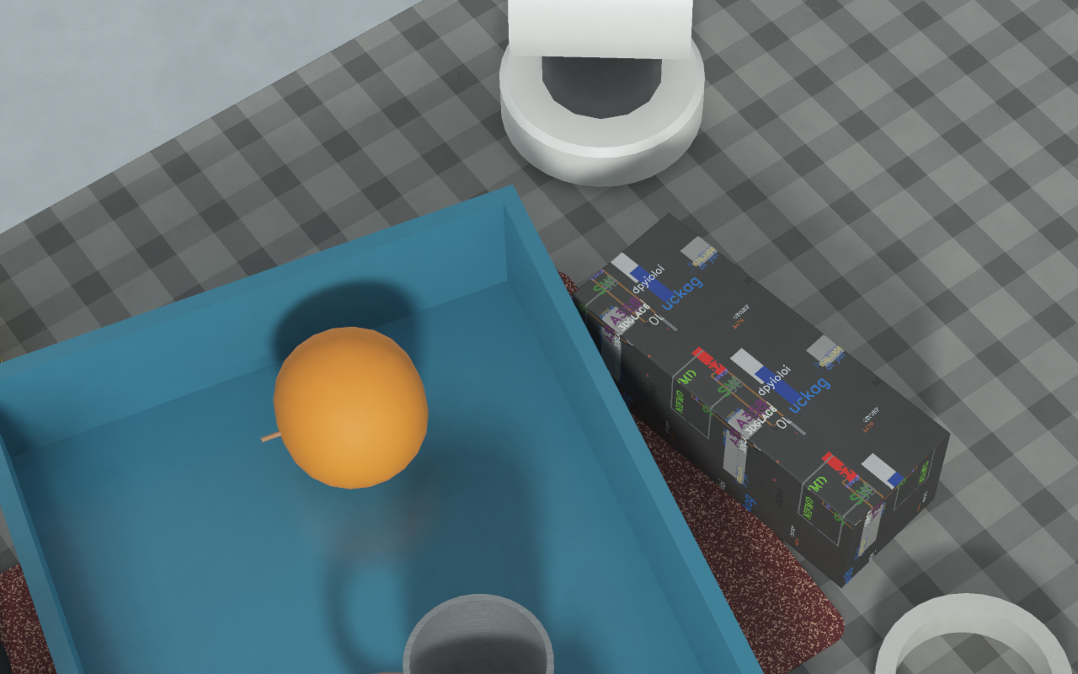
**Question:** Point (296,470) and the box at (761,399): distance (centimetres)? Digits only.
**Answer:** 25

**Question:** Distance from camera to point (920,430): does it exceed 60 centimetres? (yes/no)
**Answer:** yes

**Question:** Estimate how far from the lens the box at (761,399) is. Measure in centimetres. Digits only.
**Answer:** 118

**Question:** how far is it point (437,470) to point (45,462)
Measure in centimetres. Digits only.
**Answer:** 21

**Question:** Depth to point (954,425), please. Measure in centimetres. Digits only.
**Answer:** 125

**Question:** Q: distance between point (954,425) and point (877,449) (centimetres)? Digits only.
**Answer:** 10

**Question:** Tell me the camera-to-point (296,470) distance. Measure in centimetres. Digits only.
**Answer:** 124

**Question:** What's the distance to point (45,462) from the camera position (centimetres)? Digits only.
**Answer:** 124

